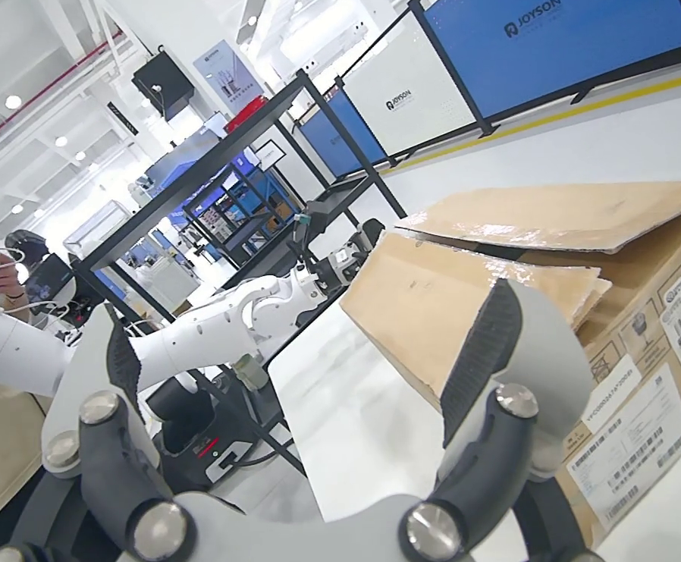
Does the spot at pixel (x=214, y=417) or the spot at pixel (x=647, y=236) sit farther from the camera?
spot at pixel (x=214, y=417)
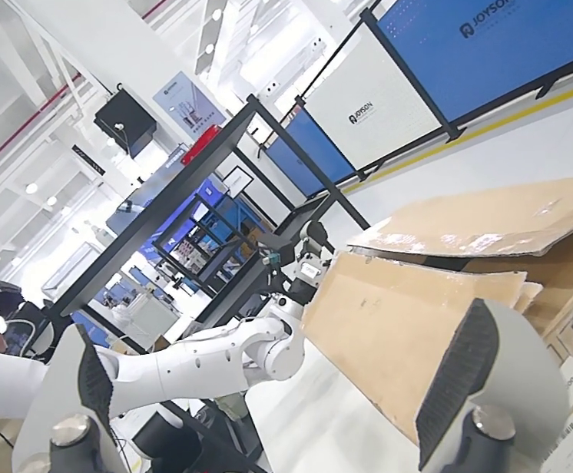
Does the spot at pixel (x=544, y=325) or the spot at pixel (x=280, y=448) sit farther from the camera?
spot at pixel (x=280, y=448)
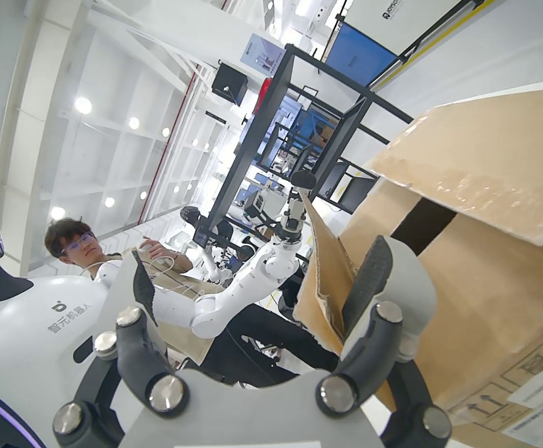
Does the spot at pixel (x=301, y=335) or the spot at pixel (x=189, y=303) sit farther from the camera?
spot at pixel (x=301, y=335)
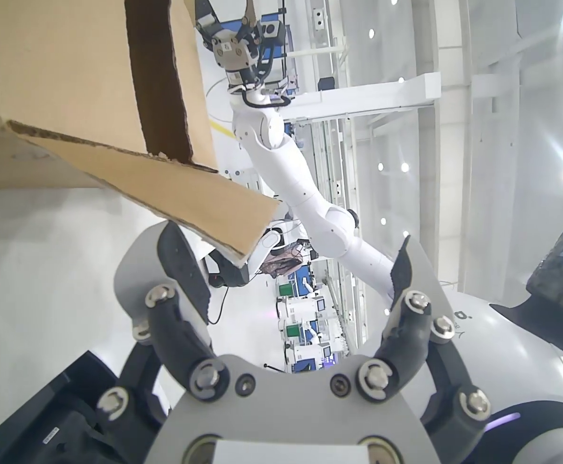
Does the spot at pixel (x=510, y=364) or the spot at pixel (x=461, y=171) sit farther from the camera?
spot at pixel (x=461, y=171)
